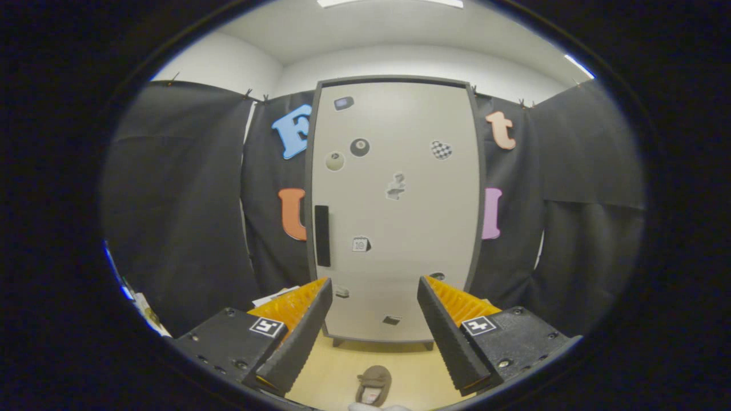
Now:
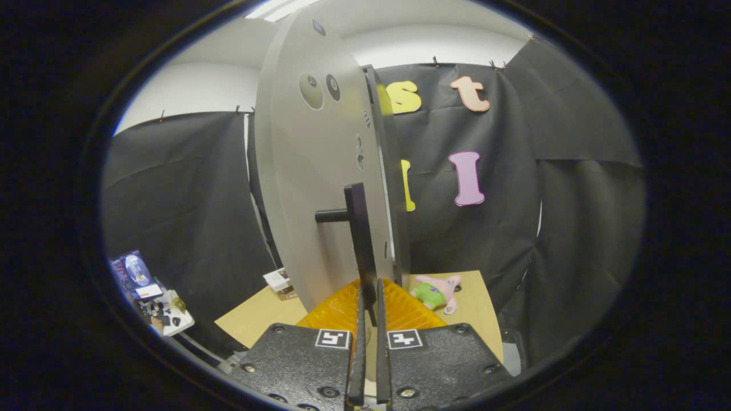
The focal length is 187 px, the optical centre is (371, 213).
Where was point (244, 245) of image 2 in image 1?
[225, 257]
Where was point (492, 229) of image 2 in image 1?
[499, 261]
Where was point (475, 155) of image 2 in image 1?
[498, 192]
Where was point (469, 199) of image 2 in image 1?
[488, 234]
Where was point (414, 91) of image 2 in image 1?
hidden
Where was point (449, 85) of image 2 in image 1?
[484, 118]
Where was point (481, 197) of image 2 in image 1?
[497, 233]
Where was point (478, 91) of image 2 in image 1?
[508, 129]
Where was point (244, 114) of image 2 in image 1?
[253, 101]
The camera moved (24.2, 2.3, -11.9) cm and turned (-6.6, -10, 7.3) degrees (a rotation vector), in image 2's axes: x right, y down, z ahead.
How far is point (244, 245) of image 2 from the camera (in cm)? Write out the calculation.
Match in image 1: (225, 257)
Lens distortion: too large to triangulate
Depth ≈ 104.5 cm
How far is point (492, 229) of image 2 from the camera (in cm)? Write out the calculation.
Match in image 1: (499, 261)
Lens distortion: too large to triangulate
Depth ≈ 85.5 cm
